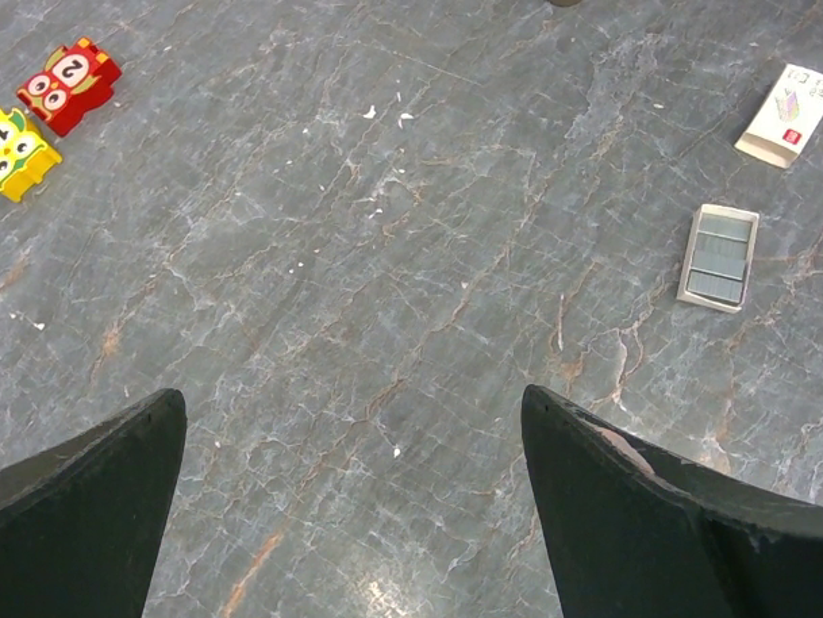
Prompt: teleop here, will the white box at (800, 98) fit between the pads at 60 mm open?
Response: yes

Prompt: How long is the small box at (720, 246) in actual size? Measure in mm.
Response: 57

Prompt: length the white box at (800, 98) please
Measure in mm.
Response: 56

